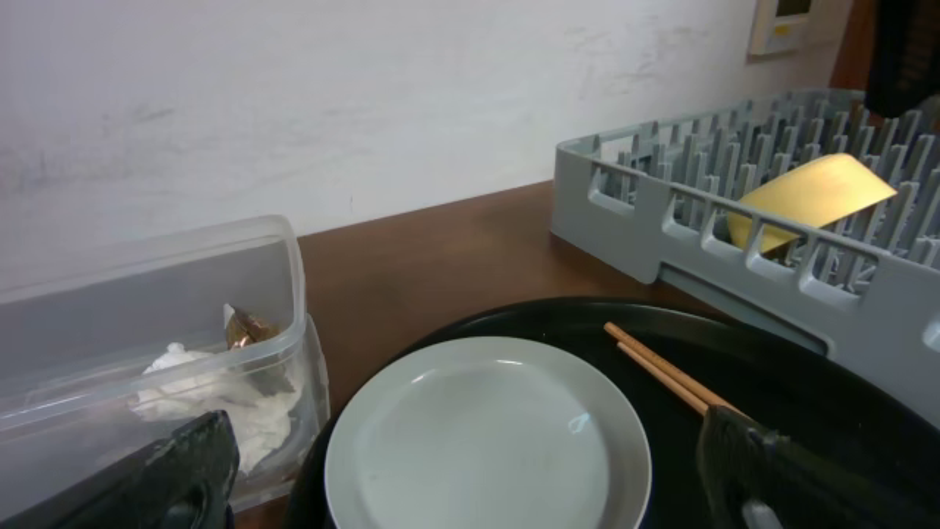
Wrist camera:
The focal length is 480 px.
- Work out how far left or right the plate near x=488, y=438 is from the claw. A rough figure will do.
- Right: 1 cm
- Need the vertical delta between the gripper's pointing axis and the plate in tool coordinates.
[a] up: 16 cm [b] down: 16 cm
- b
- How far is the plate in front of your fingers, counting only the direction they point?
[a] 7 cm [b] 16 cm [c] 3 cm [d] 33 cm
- b
